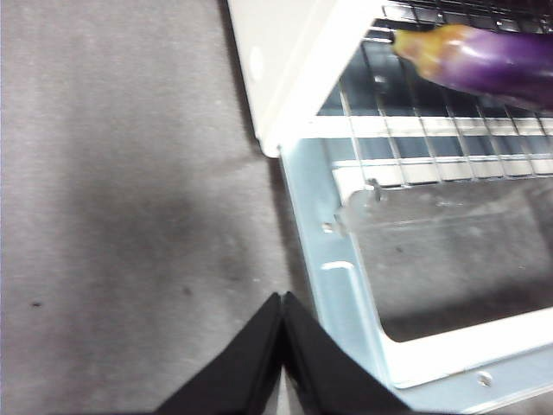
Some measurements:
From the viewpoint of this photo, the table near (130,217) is 232mm away.
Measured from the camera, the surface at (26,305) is 199mm away.
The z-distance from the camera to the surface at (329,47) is 165mm.
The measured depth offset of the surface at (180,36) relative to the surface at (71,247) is 79mm.
